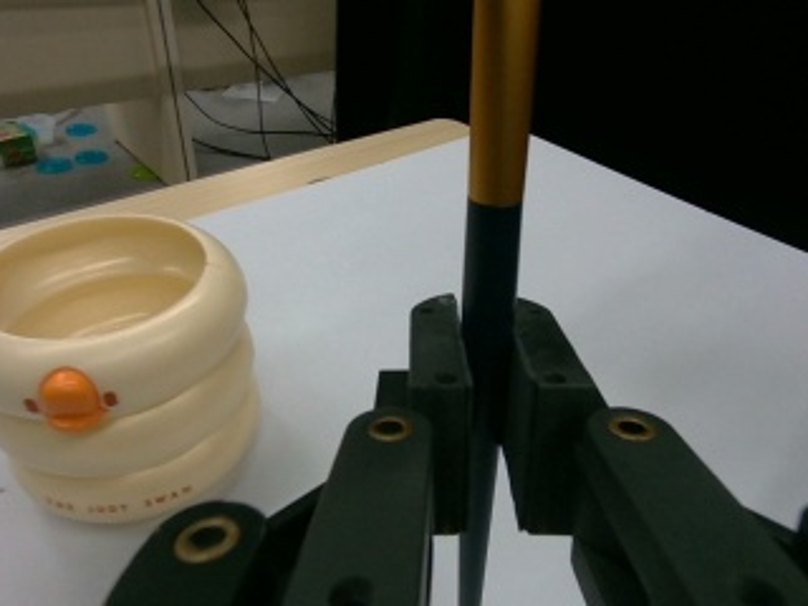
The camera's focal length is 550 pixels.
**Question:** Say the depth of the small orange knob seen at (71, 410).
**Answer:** 17.2 centimeters.

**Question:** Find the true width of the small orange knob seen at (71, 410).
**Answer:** 1.9 centimeters.

